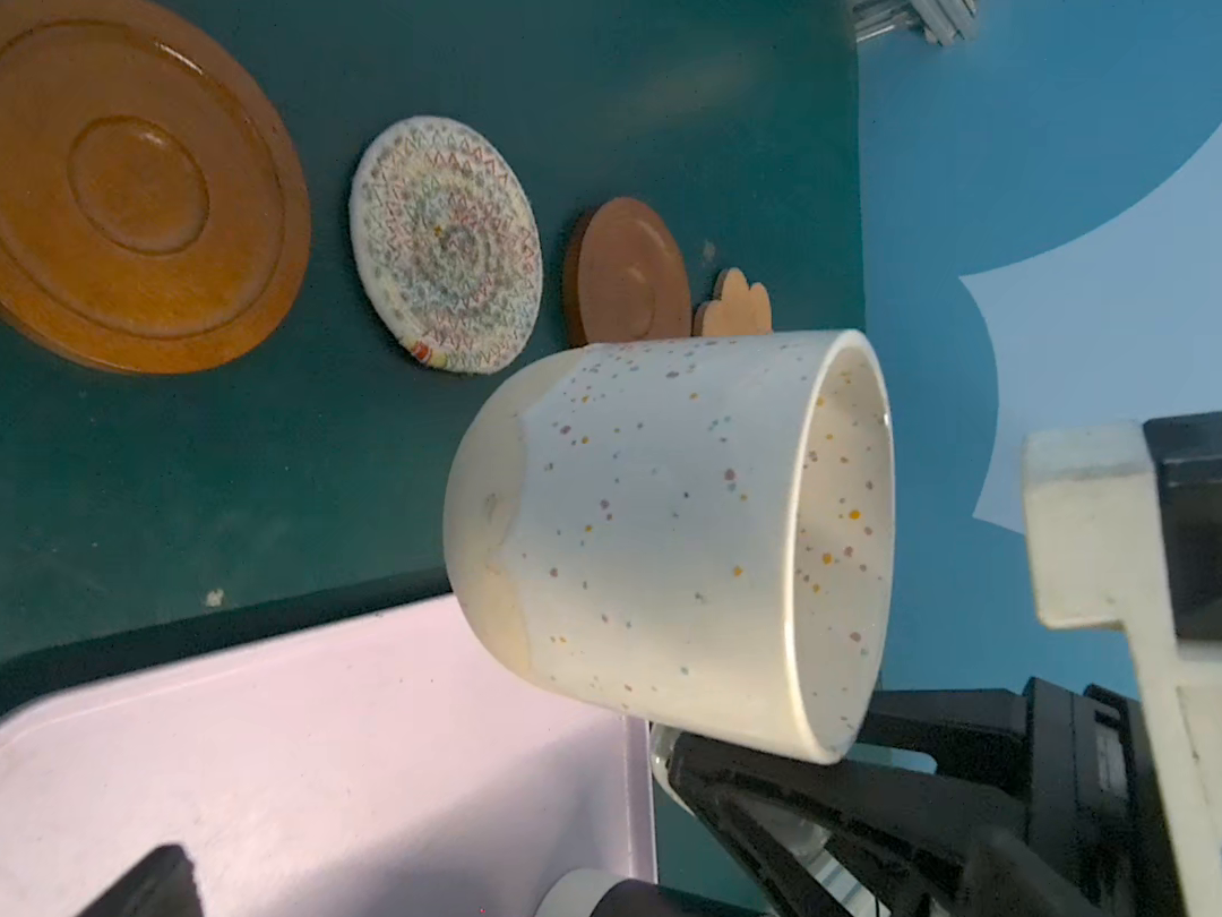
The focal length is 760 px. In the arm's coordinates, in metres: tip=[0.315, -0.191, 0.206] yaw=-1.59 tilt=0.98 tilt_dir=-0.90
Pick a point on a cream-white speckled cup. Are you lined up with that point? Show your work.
Cream-white speckled cup: at (670, 551)
Spot straight below the gripper: (60, 670)
Offset right in the picture ≈ 0.050 m
Offset up in the picture ≈ 0.034 m
Picture right, in the arm's axes = (cos(yaw), sin(yaw)) = (cos(-1.59), sin(-1.59)) = (-0.019, -1.000)
Picture up, in the arm's axes = (-sin(yaw), cos(yaw)) = (1.000, -0.019)
Move = offset right × picture right + offset up × picture up = 0.050 × (-0.019, -1.000) + 0.034 × (1.000, -0.019) = (0.033, -0.051) m
Target = tip + move = (0.315, -0.191) + (0.033, -0.051) = (0.348, -0.242) m
Length of the move = √(0.033² + (-0.051)²) = 0.061 m
Lined up (within 0.02 m)? 0.061 ≥ 0.02, so no
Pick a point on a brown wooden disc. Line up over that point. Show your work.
Brown wooden disc: at (115, 178)
Spot straight below the gripper: (60, 670)
Offset right in the picture ≈ 0.003 m
Offset up in the picture ≈ 0.134 m
Picture right, in the arm's axes = (cos(yaw), sin(yaw)) = (cos(-1.59), sin(-1.59)) = (-0.019, -1.000)
Picture up, in the arm's axes = (-sin(yaw), cos(yaw)) = (1.000, -0.019)
Move = offset right × picture right + offset up × picture up = 0.003 × (-0.019, -1.000) + 0.134 × (1.000, -0.019) = (0.134, -0.006) m
Target = tip + move = (0.315, -0.191) + (0.134, -0.006) = (0.449, -0.197) m
Length of the move = √(0.134² + (-0.006)²) = 0.134 m
Lined up already (within 0.02 m)? 0.134 ≥ 0.02, so no
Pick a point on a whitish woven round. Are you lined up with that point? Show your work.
Whitish woven round: at (444, 257)
Spot straight below the gripper: (60, 670)
Offset right in the picture ≈ 0.128 m
Offset up in the picture ≈ 0.140 m
Picture right, in the arm's axes = (cos(yaw), sin(yaw)) = (cos(-1.59), sin(-1.59)) = (-0.019, -1.000)
Picture up, in the arm's axes = (-sin(yaw), cos(yaw)) = (1.000, -0.019)
Move = offset right × picture right + offset up × picture up = 0.128 × (-0.019, -1.000) + 0.140 × (1.000, -0.019) = (0.138, -0.131) m
Target = tip + move = (0.315, -0.191) + (0.138, -0.131) = (0.453, -0.322) m
Length of the move = √(0.138² + (-0.131)²) = 0.190 m
Lined up (within 0.02 m)? 0.190 ≥ 0.02, so no
